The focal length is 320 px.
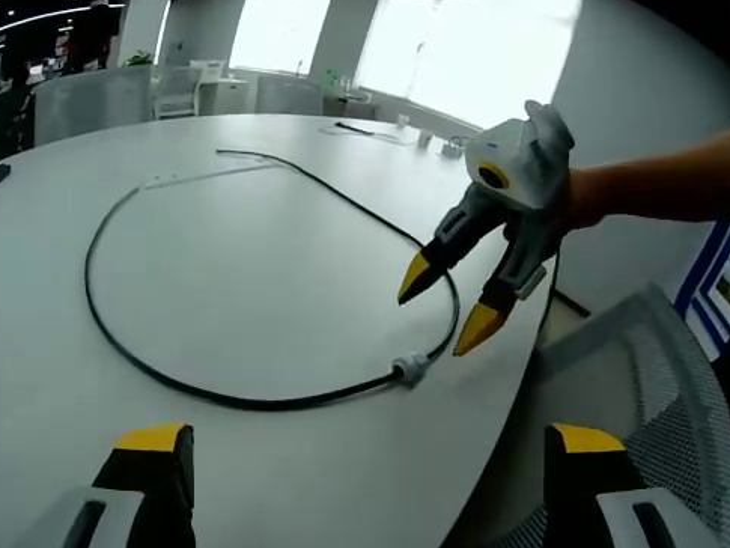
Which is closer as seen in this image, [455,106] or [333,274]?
[333,274]

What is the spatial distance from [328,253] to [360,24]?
3.397 meters

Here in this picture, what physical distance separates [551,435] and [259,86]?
2.170 metres

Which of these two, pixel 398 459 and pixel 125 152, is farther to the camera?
pixel 125 152

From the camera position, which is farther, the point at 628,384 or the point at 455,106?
the point at 455,106

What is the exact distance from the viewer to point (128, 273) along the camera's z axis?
0.877 ft

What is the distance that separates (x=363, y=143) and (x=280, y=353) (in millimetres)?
968

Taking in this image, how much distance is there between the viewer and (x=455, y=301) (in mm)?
377

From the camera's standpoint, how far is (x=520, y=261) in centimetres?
23.2

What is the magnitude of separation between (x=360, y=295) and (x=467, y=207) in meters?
0.147

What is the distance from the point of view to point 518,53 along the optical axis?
1.858 meters

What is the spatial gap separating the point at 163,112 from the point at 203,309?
3.662 meters

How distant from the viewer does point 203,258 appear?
324mm

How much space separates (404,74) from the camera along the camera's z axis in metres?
2.552

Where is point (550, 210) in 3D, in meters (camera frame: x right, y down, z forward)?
(0.144, -0.051, 0.215)

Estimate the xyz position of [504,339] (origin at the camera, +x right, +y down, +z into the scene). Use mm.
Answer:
(165, 76, 344)

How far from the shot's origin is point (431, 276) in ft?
0.936

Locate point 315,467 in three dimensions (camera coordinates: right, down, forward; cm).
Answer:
(-3.3, 12.6, 17.8)

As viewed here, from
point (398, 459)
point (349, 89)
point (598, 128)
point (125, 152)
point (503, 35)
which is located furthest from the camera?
point (349, 89)

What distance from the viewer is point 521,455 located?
0.731 feet

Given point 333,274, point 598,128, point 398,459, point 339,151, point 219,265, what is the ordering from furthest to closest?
point 598,128, point 339,151, point 333,274, point 219,265, point 398,459

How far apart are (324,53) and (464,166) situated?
9.203ft

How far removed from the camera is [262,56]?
11.672 feet
